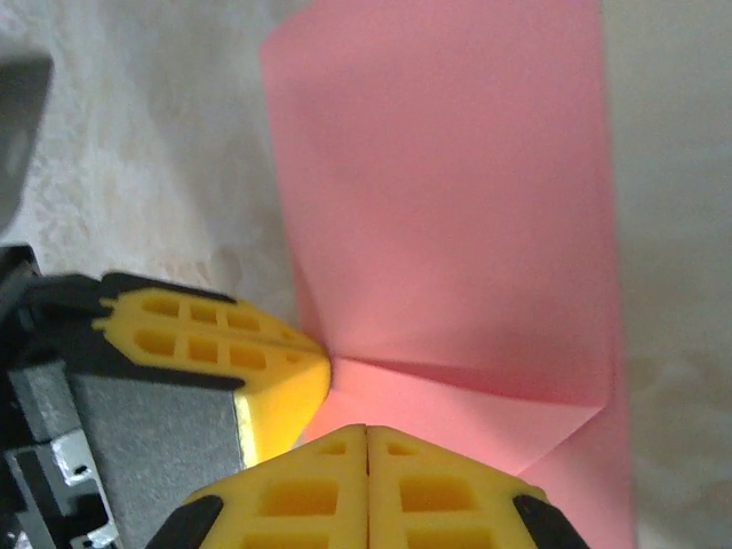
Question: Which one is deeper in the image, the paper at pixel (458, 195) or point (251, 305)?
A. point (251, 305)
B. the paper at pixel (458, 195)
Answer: A. point (251, 305)

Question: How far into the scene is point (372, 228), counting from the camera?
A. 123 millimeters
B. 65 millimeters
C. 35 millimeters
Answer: A. 123 millimeters

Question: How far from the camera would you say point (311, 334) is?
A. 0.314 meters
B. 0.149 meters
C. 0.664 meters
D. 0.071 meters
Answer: B. 0.149 meters

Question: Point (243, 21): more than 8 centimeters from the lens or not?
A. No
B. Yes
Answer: B. Yes

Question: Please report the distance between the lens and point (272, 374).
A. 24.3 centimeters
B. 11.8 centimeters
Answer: B. 11.8 centimeters

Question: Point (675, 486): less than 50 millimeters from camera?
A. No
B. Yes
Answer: A. No

